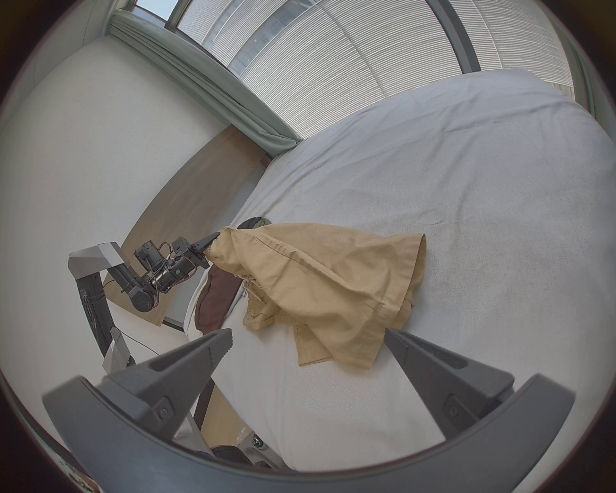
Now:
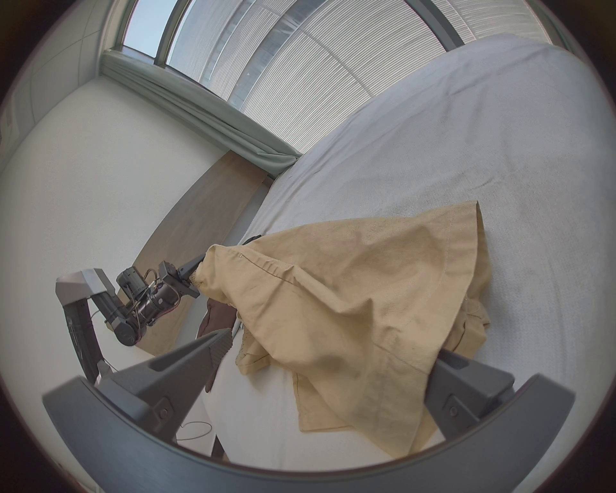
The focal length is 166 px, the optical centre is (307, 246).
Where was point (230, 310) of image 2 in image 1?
[236, 279]
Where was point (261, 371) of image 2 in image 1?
[267, 327]
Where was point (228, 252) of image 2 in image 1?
[246, 236]
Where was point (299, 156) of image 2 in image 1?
[300, 141]
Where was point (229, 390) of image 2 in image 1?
[234, 346]
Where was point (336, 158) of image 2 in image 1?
[336, 160]
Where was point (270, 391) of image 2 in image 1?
[275, 341]
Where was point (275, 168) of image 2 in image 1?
[275, 149]
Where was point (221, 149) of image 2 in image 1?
[222, 123]
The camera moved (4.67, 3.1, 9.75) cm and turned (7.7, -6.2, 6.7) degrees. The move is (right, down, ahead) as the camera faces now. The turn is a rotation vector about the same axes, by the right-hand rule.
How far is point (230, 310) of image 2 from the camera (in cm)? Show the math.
Match in image 1: (236, 279)
Lens distortion: too large to triangulate
Depth by eye ≈ 42.5 cm
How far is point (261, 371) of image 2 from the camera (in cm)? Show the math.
Match in image 1: (267, 327)
Lens distortion: too large to triangulate
Depth by eye ≈ 23.7 cm
